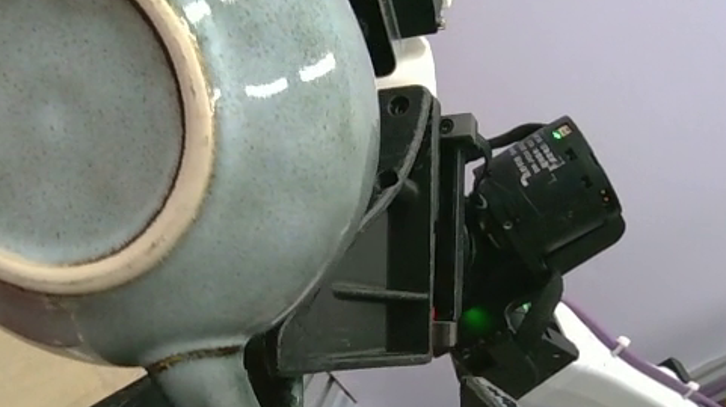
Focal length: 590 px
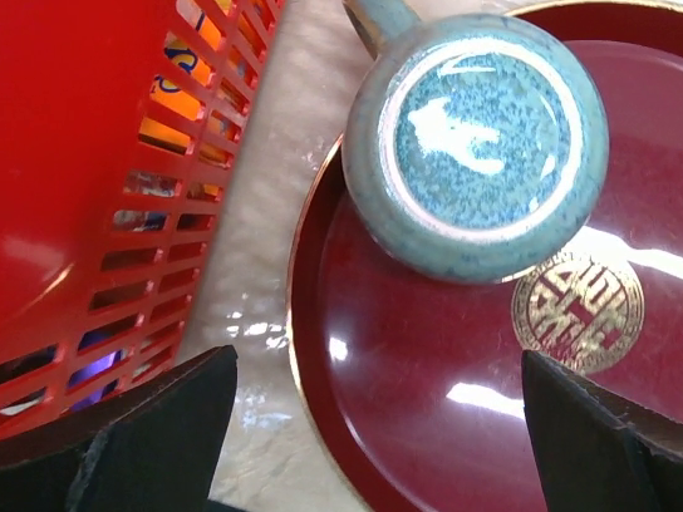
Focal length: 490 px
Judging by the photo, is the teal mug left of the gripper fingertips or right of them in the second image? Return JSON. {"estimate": "right"}
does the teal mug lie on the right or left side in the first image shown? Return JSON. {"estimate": "left"}
